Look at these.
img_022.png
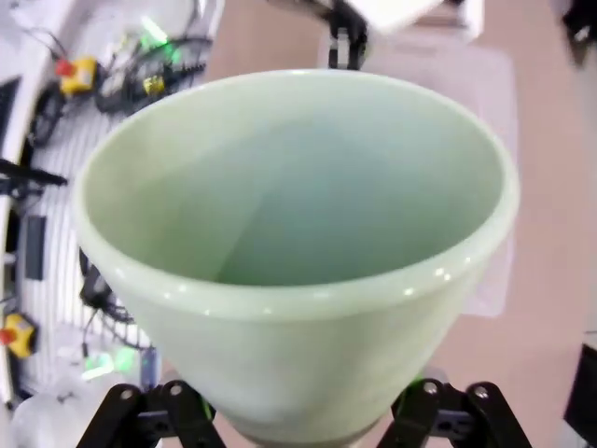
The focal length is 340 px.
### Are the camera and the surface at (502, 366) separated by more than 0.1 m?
Yes.

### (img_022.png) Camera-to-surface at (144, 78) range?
0.571 m or so.

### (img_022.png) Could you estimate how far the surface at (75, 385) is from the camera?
Roughly 0.455 m from the viewpoint.

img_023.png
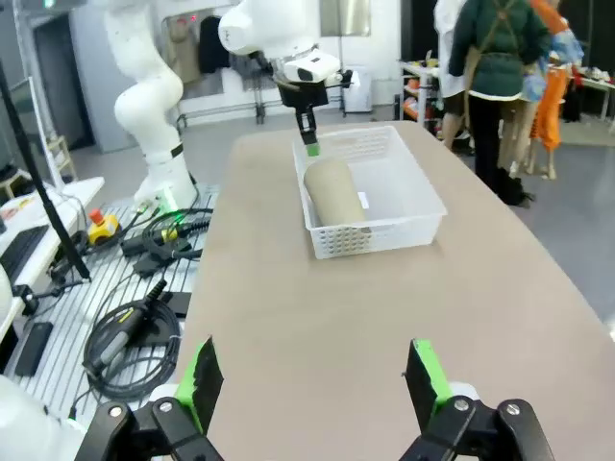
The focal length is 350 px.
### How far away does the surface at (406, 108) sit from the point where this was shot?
It's 3.135 m away.

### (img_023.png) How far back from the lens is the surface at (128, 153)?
Roughly 3.541 m.

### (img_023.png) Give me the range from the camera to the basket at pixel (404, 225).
About 0.501 m.

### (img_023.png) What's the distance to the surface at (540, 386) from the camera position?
Roughly 0.323 m.

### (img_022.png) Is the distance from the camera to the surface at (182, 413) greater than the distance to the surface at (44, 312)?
No.

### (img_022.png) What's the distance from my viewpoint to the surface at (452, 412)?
Roughly 0.082 m from the viewpoint.

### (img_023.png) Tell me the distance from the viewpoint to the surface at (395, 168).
Estimated at 0.699 m.

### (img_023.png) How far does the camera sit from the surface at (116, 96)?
3.332 m.

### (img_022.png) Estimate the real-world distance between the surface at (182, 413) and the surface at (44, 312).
I get 0.766 m.

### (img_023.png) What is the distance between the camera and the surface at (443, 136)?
The surface at (443, 136) sits about 2.381 m away.

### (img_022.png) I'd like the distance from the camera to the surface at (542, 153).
Around 0.376 m.

